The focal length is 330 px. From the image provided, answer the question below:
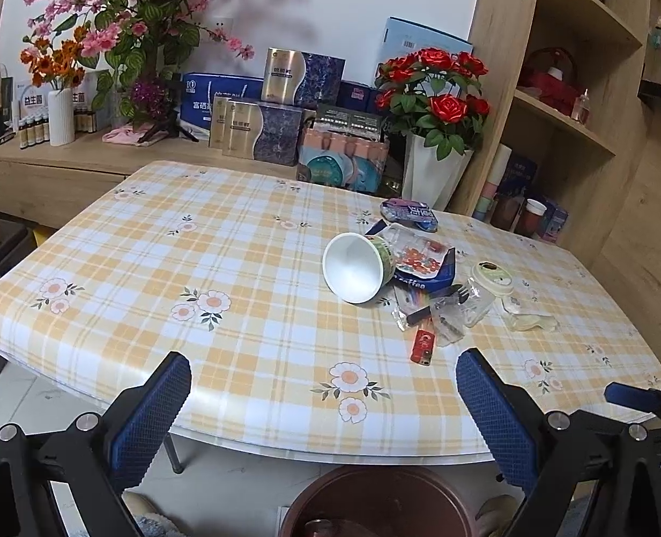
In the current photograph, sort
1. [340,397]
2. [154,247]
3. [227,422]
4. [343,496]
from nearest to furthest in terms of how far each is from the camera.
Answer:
[227,422], [340,397], [154,247], [343,496]

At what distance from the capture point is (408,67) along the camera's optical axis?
25.35 inches

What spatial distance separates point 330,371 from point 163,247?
0.285 metres

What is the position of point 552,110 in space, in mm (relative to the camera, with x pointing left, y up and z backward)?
(-549, 379, -604)

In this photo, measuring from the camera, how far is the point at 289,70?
773 millimetres

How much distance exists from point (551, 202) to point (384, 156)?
2.078 feet

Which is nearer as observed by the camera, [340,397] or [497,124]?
[340,397]

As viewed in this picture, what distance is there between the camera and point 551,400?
33.1 cm

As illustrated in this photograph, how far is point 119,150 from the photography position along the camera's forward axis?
80.0 centimetres

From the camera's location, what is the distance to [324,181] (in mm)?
756

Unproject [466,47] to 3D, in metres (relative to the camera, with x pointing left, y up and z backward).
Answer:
(-0.417, 0.661, -0.773)

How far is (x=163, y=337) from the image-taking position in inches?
11.78

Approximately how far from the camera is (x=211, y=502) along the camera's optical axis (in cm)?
53.8

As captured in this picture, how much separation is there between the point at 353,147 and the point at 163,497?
889mm

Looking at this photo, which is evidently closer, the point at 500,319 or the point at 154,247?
the point at 154,247

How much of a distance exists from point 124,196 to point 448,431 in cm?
62.1

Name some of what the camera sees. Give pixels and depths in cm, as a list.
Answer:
- bin (377, 471): 38.5 cm
- small red pack (423, 347): 36.2 cm
- rose vase (431, 170): 74.4 cm
- tipped paper cup (358, 269): 40.7 cm
- checked tablecloth (216, 330): 32.8 cm

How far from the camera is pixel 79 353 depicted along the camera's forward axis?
252 mm
